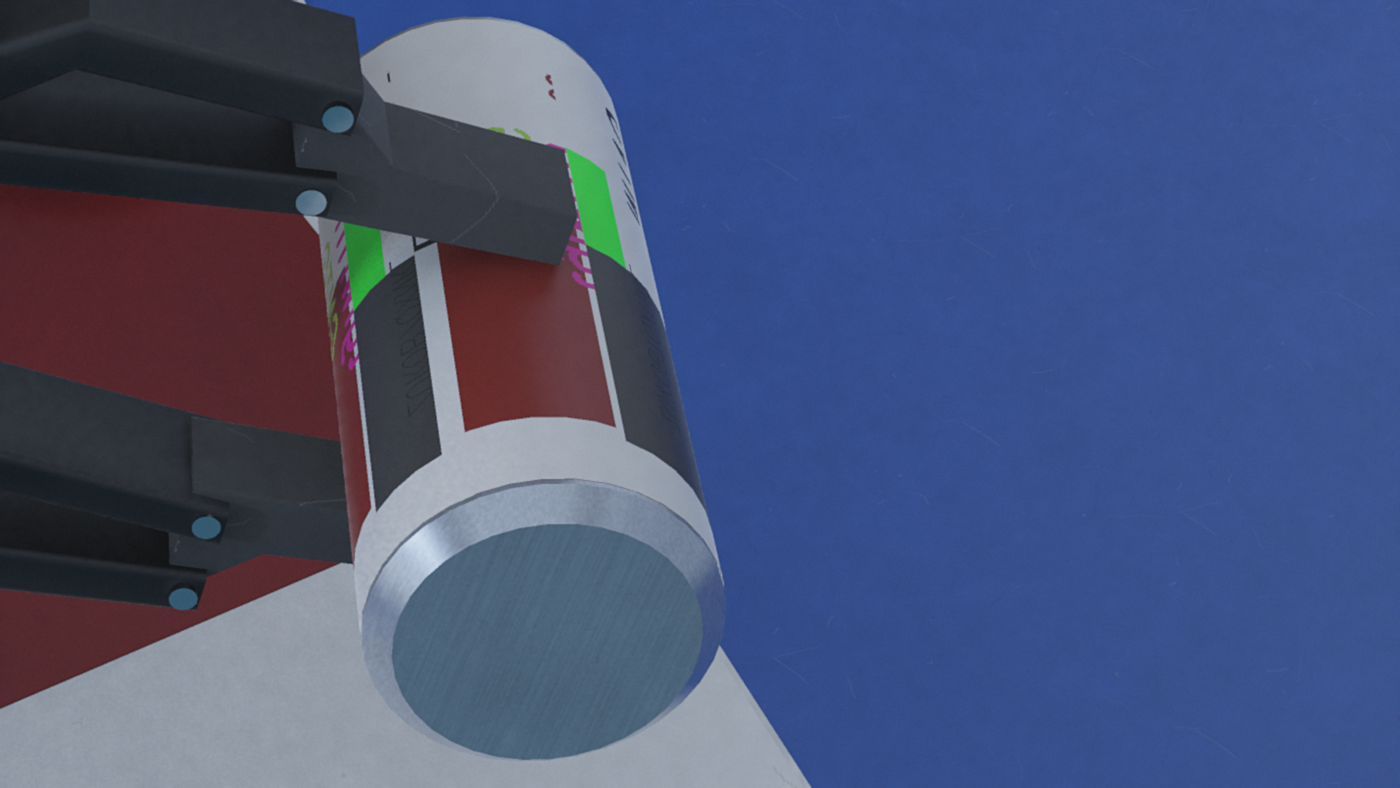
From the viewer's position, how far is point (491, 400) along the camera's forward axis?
511mm

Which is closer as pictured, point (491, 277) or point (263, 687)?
point (491, 277)

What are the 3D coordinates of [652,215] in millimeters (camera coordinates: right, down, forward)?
(-24, -91, 1797)

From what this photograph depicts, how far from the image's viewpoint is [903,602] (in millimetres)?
1609

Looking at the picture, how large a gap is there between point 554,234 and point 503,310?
1.6cm

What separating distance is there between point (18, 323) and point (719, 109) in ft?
3.817

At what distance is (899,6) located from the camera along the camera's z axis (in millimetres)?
1921

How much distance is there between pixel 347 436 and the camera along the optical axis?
0.536 metres

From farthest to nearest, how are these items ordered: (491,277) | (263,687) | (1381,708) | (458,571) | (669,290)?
(669,290)
(1381,708)
(263,687)
(491,277)
(458,571)

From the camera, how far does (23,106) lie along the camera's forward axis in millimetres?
517

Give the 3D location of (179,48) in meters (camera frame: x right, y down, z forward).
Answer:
(-0.074, -0.049, 0.504)

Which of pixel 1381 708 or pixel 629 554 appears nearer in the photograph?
pixel 629 554

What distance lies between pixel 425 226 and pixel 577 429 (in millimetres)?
46

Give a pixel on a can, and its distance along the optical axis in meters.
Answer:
[518, 436], 0.504 meters

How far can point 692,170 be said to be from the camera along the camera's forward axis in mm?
1822

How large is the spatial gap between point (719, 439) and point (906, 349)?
0.364 feet

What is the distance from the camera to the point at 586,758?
0.633 m

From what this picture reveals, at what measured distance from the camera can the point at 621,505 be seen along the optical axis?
49.8 cm
